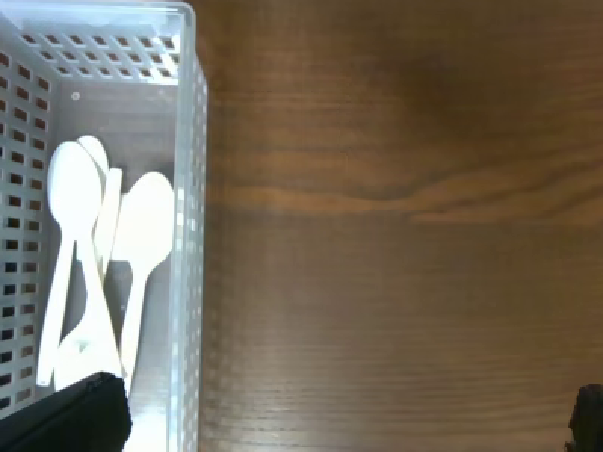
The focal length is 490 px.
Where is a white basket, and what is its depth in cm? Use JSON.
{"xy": [73, 67], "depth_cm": 32.0}
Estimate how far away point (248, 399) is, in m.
0.338
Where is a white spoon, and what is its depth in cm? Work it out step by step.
Location: (147, 212)
Edge pixels: (122, 368), (155, 173)
Span in the image = sqrt((155 - 122)^2 + (368 - 173)^2) = 198 px
Physical span: about 13.3 cm
Distance from the camera = focal length * physical span / span in the image = 490 * 13.3 / 198 = 32.9 cm
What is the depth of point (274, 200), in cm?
34.6
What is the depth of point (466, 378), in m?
0.348
